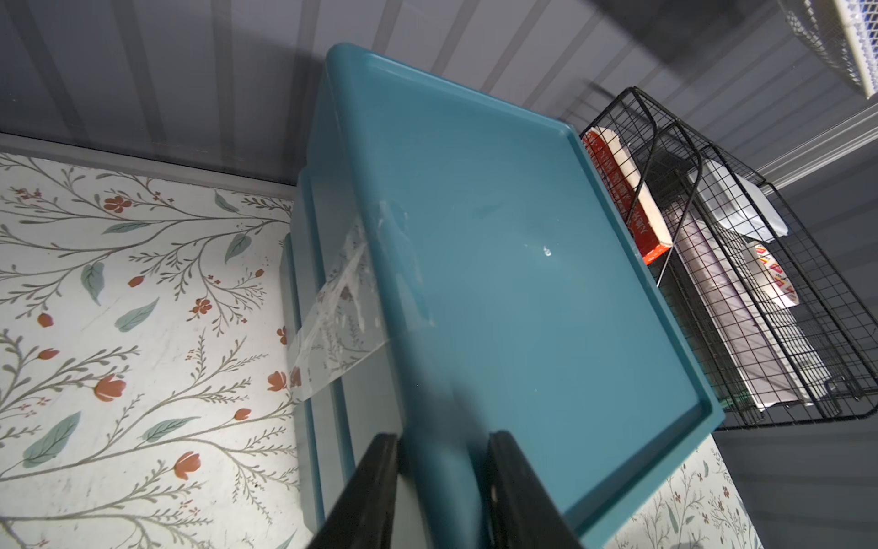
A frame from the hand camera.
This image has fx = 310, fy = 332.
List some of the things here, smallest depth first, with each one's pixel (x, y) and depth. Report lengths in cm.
1. red and white box: [650, 232]; 25.7 cm
2. white plastic container: [737, 208]; 35.7 cm

